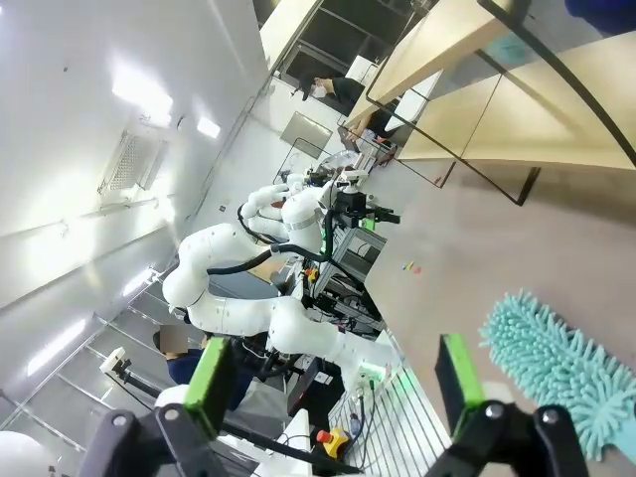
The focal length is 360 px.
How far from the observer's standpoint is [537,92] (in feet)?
1.38

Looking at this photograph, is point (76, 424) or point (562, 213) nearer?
point (562, 213)

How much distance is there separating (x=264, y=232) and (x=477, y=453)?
8.058ft

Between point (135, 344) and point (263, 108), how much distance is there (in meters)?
3.91

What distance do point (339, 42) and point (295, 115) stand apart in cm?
159.9

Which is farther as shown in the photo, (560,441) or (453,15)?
(453,15)

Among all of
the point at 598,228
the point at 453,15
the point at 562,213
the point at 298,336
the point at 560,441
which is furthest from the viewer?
the point at 298,336

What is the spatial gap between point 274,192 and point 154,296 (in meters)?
3.39

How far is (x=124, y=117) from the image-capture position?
8.157ft

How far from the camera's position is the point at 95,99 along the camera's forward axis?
78.43 inches

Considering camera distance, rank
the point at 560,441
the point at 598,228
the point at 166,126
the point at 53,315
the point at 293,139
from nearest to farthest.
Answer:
1. the point at 560,441
2. the point at 598,228
3. the point at 53,315
4. the point at 166,126
5. the point at 293,139

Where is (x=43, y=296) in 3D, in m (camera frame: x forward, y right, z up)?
(2.371, -2.310, -0.424)

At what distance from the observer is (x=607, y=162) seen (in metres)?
0.25

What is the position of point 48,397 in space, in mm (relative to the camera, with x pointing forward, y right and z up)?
(2254, -2313, -1293)

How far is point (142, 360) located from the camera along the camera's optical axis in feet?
11.59

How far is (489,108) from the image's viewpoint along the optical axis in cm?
55.5

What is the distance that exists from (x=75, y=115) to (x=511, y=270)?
2.49 meters

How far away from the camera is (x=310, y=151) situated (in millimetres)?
5559

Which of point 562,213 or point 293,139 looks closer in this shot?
point 562,213

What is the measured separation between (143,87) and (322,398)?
9.168 ft

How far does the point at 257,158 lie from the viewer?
555.0 cm

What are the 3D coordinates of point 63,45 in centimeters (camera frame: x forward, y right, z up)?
(140.1, -141.8, 111.6)

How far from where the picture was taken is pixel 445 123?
0.75m
